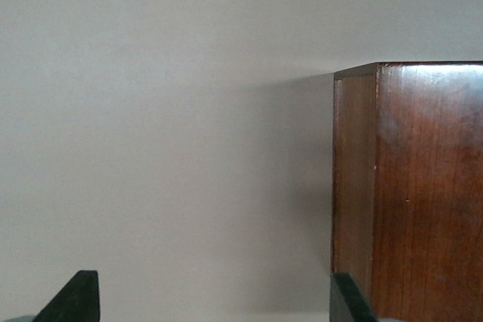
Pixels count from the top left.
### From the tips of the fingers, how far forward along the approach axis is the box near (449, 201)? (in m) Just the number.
0.267

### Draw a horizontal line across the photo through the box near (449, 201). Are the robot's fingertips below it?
yes

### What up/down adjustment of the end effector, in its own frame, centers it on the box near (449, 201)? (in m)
down: 0.024

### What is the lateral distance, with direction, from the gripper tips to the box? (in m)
right: 0.243

